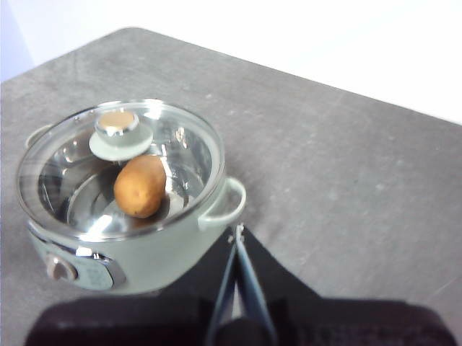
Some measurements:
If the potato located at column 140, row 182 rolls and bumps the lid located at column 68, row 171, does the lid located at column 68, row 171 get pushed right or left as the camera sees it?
Left.

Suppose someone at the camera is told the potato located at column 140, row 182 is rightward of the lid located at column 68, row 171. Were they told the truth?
Yes.

